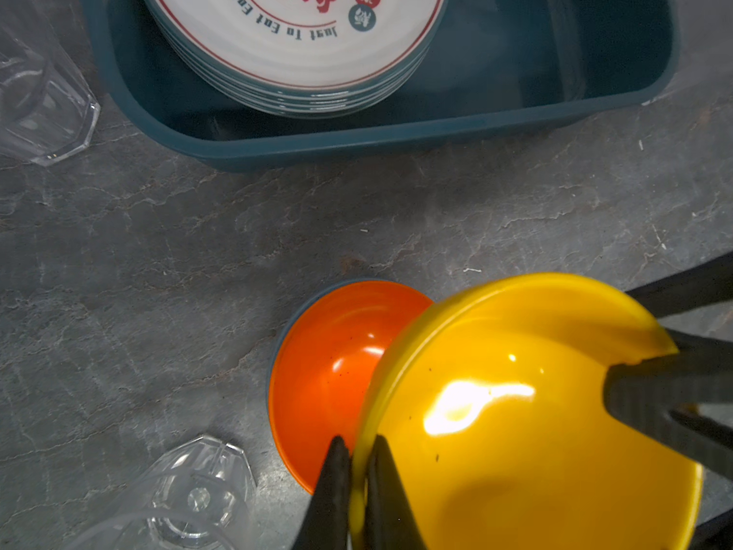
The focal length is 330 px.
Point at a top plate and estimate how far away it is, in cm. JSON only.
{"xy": [300, 27], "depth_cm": 21.0}
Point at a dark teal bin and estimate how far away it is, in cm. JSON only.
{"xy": [554, 46], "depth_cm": 27.9}
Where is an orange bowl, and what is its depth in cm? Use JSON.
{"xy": [338, 335], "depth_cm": 18.9}
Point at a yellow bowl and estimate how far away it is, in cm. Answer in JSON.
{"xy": [522, 470], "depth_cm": 12.9}
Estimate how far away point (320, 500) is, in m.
0.068
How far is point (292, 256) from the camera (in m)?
0.230
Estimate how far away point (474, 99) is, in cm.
26.2
